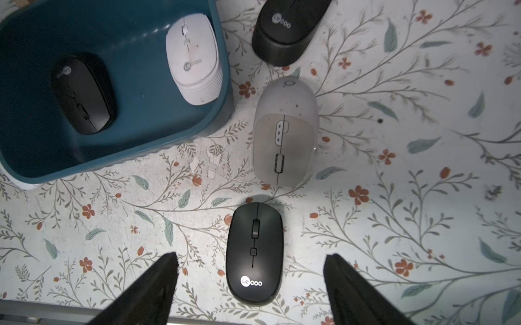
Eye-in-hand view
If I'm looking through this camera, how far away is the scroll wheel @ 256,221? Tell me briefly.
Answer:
About 7.3 inches from the camera.
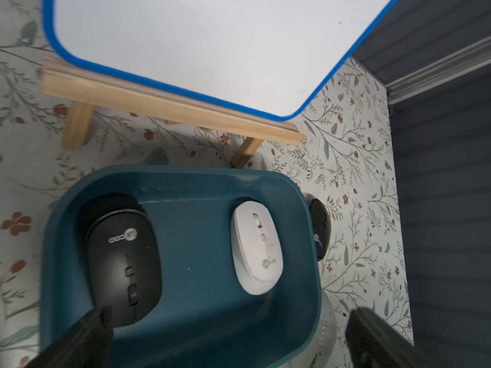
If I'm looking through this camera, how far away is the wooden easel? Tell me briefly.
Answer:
About 6.1 inches from the camera.
